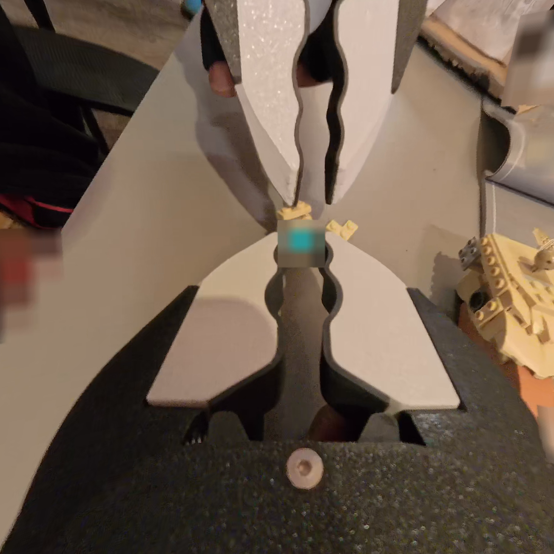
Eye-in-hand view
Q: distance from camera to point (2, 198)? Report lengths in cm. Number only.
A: 20.7
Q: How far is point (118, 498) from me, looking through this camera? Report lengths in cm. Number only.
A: 5.1
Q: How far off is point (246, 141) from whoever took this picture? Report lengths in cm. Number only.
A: 21.5
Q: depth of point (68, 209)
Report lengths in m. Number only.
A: 0.255
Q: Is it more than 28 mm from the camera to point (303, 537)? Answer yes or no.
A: Yes
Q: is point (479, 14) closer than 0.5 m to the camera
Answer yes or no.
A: Yes
